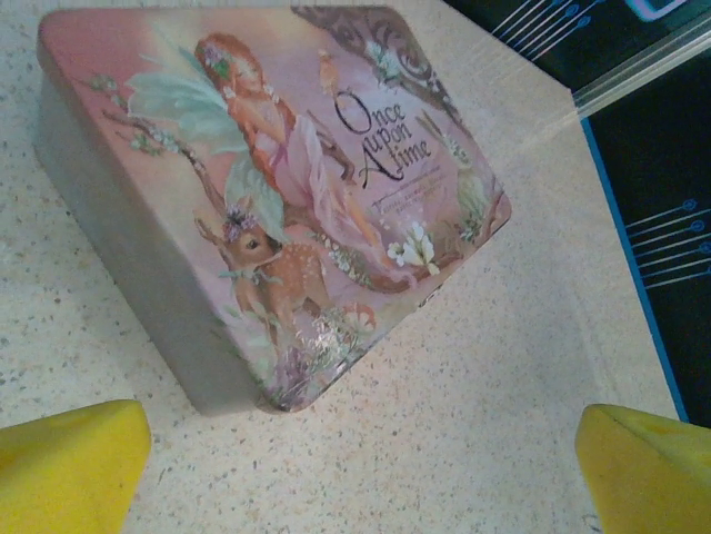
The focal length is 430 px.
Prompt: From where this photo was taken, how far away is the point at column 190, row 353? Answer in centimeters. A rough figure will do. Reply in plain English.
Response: The point at column 190, row 353 sits about 19 centimeters away.

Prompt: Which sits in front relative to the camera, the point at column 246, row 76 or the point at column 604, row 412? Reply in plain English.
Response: Going with the point at column 604, row 412.

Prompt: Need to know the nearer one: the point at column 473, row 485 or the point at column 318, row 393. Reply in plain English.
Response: The nearer one is the point at column 318, row 393.

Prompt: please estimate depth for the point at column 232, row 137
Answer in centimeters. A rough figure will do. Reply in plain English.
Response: Approximately 19 centimeters.

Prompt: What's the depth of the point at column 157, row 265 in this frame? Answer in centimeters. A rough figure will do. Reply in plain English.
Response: Somewhere near 17 centimeters.

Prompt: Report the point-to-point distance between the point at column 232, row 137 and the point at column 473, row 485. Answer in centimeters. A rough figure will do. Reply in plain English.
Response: Best guess: 30 centimeters.

